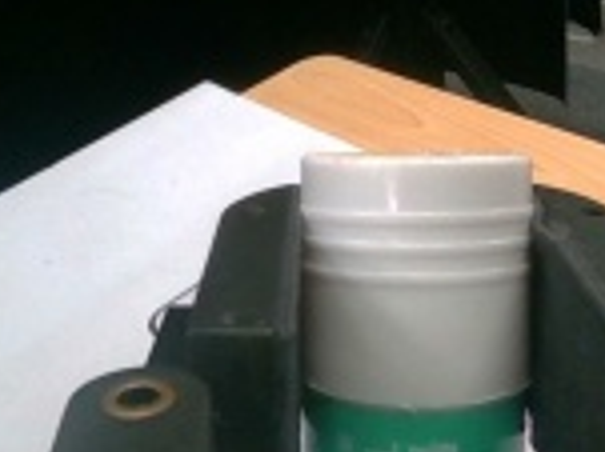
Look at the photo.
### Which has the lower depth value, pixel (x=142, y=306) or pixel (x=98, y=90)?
pixel (x=142, y=306)

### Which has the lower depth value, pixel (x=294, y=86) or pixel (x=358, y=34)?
pixel (x=294, y=86)

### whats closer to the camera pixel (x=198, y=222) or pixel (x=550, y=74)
pixel (x=198, y=222)

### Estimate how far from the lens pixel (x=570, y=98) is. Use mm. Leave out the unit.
1717

